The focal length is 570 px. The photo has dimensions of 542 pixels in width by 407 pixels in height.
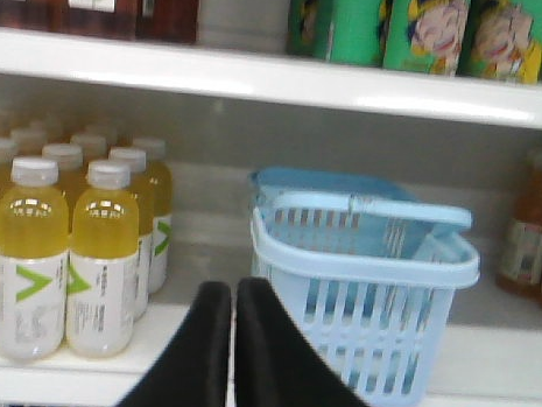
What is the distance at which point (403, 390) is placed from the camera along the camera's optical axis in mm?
561

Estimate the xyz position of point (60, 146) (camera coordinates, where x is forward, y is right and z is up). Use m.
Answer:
(0.590, -0.222, 0.060)

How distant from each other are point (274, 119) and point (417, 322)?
0.417 metres

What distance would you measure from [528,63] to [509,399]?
0.333 metres

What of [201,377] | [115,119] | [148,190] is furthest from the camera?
[115,119]

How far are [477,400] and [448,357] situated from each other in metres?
0.068

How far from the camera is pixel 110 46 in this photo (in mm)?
458

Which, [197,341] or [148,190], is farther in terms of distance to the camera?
[148,190]

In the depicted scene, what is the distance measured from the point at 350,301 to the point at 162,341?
8.71 inches

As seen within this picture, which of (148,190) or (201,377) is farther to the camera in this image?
(148,190)

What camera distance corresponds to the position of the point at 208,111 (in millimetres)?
842

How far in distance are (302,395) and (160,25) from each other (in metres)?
0.699

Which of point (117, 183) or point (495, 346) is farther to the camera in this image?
point (495, 346)

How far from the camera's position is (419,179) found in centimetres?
91.3

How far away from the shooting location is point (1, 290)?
51.8 cm

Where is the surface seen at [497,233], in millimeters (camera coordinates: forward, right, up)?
(952, 359, -48)

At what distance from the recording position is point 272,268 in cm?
51.0

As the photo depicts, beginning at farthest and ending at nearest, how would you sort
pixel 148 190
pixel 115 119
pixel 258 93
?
pixel 115 119
pixel 148 190
pixel 258 93

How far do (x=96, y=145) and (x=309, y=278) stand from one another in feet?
0.985

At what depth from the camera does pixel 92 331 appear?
0.551 metres

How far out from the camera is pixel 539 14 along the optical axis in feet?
1.750

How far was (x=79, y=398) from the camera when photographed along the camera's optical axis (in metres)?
0.548

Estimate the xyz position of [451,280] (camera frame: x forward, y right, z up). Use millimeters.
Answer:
(497, 150, -64)
